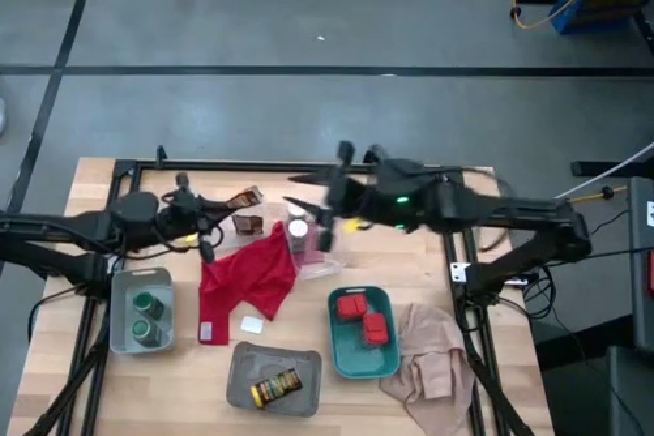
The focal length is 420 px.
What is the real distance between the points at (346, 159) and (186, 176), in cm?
31.0
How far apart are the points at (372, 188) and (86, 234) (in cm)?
49.4
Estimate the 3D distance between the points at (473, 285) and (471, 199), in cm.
36.4
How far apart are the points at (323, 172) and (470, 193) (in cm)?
22.5
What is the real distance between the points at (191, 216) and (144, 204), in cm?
7.9
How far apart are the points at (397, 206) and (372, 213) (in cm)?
5.6
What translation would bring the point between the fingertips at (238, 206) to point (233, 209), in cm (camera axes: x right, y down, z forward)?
-0.9, 0.6, -1.1
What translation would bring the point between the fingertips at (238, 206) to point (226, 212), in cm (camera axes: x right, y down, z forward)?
-2.1, 1.1, -1.8
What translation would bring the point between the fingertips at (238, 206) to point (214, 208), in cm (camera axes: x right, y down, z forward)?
-4.3, 0.4, -2.4
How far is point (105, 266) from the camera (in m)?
0.943
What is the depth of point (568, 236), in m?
0.647
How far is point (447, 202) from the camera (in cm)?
61.2
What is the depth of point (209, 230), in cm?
77.8
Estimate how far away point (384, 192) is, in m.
0.576
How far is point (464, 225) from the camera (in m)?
0.623
